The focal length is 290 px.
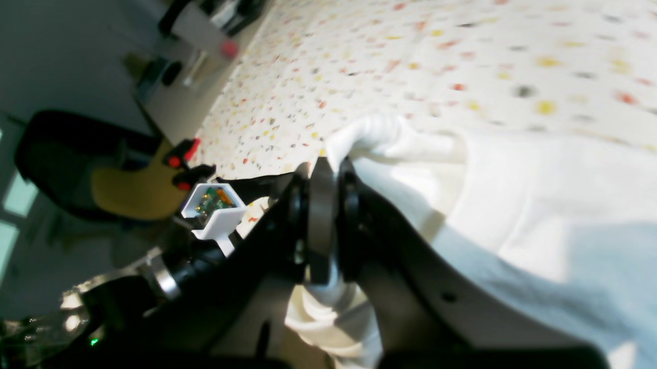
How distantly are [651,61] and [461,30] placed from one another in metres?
0.156

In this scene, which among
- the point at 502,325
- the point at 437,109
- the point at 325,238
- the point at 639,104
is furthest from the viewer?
the point at 437,109

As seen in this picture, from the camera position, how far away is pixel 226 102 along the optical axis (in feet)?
1.690

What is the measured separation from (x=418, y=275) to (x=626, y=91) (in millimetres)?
258

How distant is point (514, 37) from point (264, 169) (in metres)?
0.308

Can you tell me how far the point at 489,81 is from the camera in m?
0.262

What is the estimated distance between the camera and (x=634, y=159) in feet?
0.546

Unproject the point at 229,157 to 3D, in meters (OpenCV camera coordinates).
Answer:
(-0.151, -0.041, 0.435)

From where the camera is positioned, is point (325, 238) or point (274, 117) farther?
point (274, 117)

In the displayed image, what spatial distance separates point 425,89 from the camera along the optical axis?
0.969 ft

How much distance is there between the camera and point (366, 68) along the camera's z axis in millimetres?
354

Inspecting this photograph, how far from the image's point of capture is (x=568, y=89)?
0.223m

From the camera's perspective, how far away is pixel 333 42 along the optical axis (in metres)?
0.415

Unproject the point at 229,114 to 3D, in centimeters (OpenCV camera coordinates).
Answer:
(-16.8, -11.9, 48.9)

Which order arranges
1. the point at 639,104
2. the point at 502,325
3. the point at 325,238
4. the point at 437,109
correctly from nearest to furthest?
the point at 502,325 < the point at 325,238 < the point at 639,104 < the point at 437,109

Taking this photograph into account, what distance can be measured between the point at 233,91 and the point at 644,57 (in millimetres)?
517

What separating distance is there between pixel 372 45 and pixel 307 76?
10.2cm

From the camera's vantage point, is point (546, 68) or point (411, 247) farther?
point (546, 68)

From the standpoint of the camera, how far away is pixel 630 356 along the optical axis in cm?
14.3

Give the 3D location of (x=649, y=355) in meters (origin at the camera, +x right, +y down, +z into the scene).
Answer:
(0.167, 0.089, 0.141)

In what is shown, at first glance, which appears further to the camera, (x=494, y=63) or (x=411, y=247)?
(x=494, y=63)

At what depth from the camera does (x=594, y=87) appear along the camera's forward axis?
0.701ft
